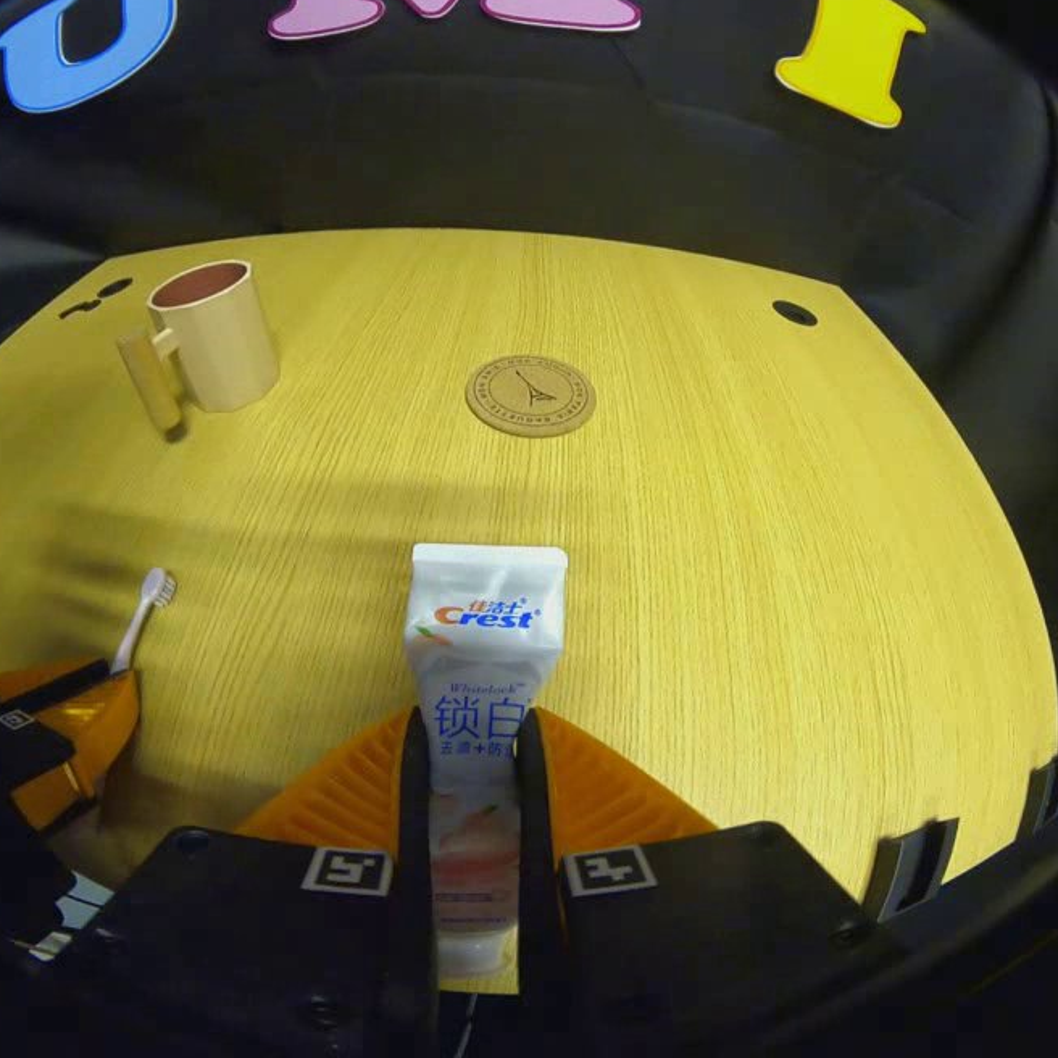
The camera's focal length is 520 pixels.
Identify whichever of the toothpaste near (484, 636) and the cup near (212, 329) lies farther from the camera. the cup
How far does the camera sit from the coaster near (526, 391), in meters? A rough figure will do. around 0.35 m
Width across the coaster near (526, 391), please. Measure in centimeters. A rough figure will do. around 9 cm
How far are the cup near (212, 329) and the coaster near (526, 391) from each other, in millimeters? around 219 mm
